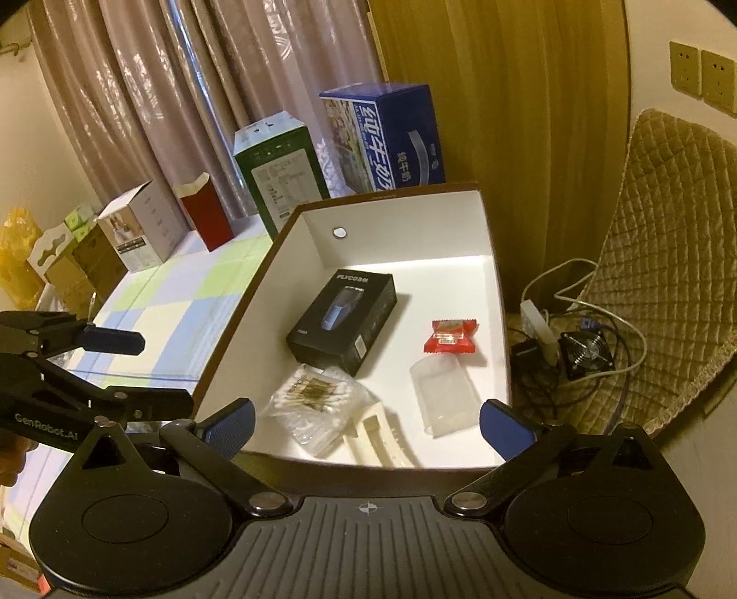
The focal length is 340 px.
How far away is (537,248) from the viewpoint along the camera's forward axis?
2.445ft

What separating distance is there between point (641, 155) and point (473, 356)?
1.648 ft

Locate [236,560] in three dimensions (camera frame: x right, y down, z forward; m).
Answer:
(-0.020, 0.037, 0.040)

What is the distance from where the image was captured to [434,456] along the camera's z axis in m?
0.293

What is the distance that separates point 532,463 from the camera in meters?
0.068

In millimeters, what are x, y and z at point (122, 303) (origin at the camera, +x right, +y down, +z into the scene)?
(-574, -37, 662)

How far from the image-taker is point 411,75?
0.502m

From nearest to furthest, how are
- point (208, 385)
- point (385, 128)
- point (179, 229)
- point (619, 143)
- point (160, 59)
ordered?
point (208, 385) → point (385, 128) → point (619, 143) → point (179, 229) → point (160, 59)

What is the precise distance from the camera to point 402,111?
42.0 cm

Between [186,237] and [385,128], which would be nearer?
[385,128]

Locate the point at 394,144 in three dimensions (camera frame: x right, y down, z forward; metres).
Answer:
(0.039, -0.249, 0.448)

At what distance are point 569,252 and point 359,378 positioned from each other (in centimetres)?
67.0

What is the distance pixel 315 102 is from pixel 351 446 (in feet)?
4.517

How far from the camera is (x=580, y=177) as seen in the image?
0.602 metres

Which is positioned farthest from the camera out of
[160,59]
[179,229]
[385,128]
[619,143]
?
[160,59]

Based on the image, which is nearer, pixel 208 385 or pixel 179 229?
pixel 208 385

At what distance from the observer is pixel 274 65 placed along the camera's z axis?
3.644 ft

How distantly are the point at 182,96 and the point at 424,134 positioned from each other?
1.385 metres

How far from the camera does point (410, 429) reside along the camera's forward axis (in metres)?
0.319

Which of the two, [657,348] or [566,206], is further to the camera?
[566,206]

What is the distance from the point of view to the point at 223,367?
295 millimetres

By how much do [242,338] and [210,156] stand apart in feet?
4.838

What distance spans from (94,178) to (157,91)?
0.755 metres
